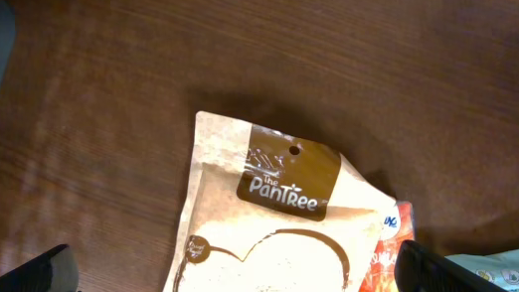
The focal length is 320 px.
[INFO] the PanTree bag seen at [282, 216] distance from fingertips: 0.16 m
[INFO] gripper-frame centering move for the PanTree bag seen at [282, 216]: 0.03 m to the right, then 0.08 m down
